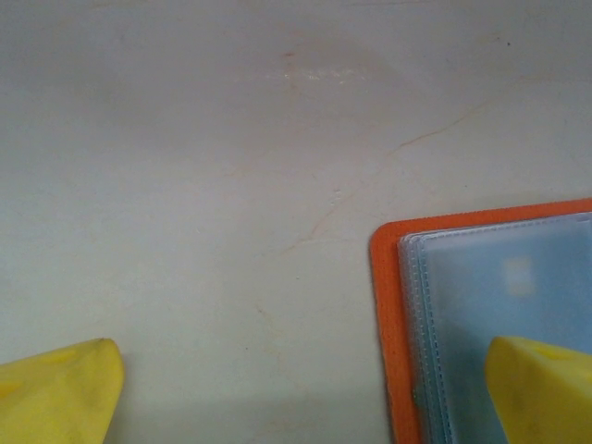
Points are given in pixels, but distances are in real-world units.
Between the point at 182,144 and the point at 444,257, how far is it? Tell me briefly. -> About 3.3 inches, straight-line.
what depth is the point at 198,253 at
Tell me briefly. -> Roughly 4.1 inches from the viewpoint.
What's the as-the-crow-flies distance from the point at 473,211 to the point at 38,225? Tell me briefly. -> Somewhere around 5.1 inches.
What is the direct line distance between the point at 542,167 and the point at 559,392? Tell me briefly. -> Estimated: 3.1 inches.
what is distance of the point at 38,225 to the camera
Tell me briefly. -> Roughly 4.0 inches.
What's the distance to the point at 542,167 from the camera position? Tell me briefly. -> Roughly 4.7 inches from the viewpoint.
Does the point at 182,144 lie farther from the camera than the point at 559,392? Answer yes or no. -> Yes.
